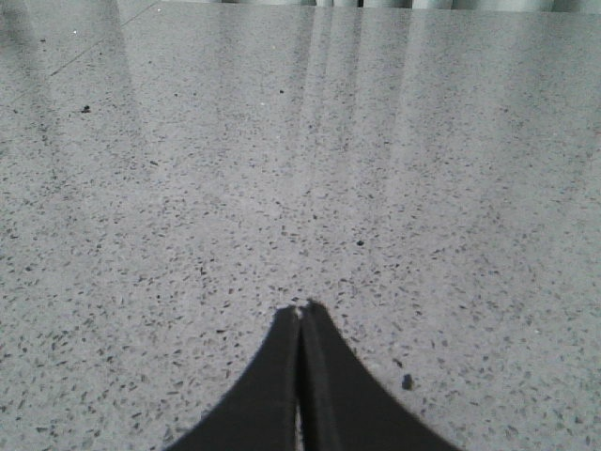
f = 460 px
Depth estimate for the surface at x=312, y=244, please. Answer in a sentence.
Along the camera's viewing axis, the surface at x=312, y=244 is 0.202 m out.

Depth estimate for the surface at x=231, y=194, please. Answer in a sentence.
Along the camera's viewing axis, the surface at x=231, y=194 is 0.232 m out.

Depth estimate for the surface at x=131, y=141, please. Answer in a sentence.
Along the camera's viewing axis, the surface at x=131, y=141 is 0.276 m out.

Depth estimate for the surface at x=311, y=260, please. Answer in a sentence.
Along the camera's viewing axis, the surface at x=311, y=260 is 0.194 m out.

